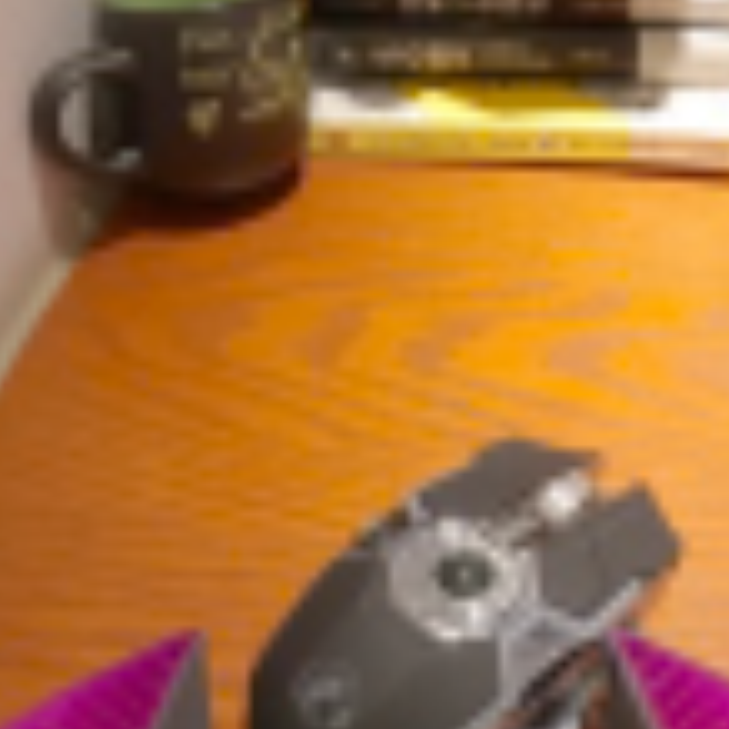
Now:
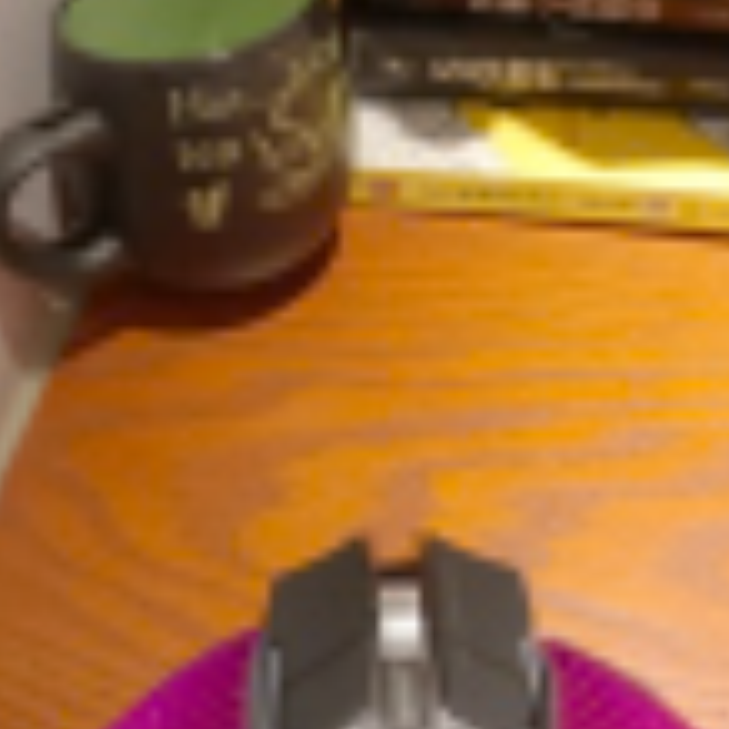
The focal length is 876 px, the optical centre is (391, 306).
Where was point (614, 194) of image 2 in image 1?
[513, 136]
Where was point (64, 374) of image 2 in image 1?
[88, 261]
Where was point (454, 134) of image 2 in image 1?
[391, 103]
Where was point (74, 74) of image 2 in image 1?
[110, 24]
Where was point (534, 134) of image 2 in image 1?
[452, 100]
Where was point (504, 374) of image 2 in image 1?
[424, 249]
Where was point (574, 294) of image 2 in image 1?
[482, 204]
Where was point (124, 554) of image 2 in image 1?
[129, 361]
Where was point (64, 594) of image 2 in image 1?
[81, 388]
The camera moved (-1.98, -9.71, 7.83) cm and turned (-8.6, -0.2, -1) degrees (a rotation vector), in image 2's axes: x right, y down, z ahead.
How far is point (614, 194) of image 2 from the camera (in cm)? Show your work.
Match in image 1: (513, 136)
Lens distortion: small
Without the rotation = (513, 136) rotated by (8.6, 0.2, 1) degrees = (526, -3)
Parallax in y = -3 − 194 = -197 px
Pixels from centre = -3 − 306 = -309 px
Depth = (focal length × move down − pixels from centre × move ahead) / parallax = (876 × (-9.71) − (-309) × 7.83) / (-197) = (-8505.96 − (-2419.47)) / (-197) = -6086.49 / (-197) = 30.9 cm
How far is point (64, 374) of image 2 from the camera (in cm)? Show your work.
Match in image 1: (88, 261)
Lens distortion: too large to triangulate
Depth ≈ 27.4 cm
